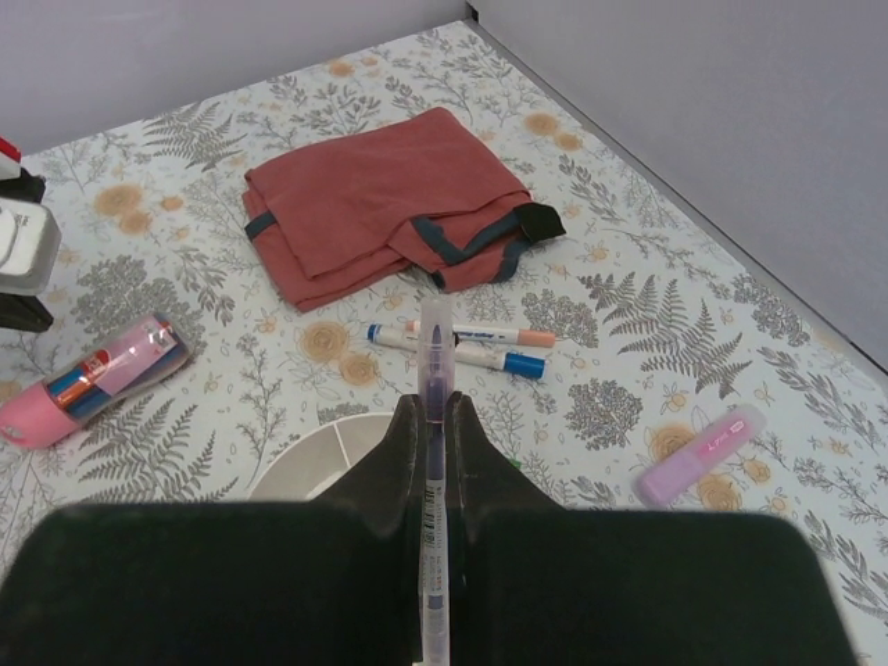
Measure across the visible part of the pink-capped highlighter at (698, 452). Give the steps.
Physical size ≈ 2.2 cm
Edges: (691, 442), (710, 469)
Apparent size = √((710 − 691)² + (469 − 442)²) = 33 px
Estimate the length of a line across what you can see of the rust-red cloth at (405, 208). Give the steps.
Physical size ≈ 24.9 cm
Edges: (254, 244), (519, 182)
Apparent size = √((519 − 254)² + (244 − 182)²) = 272 px
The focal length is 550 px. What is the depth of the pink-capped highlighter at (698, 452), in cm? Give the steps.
Distance from the camera = focal length × physical size / apparent size = 550 × 2.2 / 33 = 36.7 cm
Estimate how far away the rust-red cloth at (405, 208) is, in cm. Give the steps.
Distance from the camera = focal length × physical size / apparent size = 550 × 24.9 / 272 = 50.3 cm
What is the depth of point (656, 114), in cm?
55.6
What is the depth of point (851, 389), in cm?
43.3
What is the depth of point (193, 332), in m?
0.46
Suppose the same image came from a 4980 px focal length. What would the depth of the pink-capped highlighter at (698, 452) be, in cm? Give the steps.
Distance from the camera = focal length × physical size / apparent size = 4980 × 2.2 / 33 = 332.0 cm
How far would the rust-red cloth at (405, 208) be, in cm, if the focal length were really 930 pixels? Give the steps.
Distance from the camera = focal length × physical size / apparent size = 930 × 24.9 / 272 = 85.1 cm
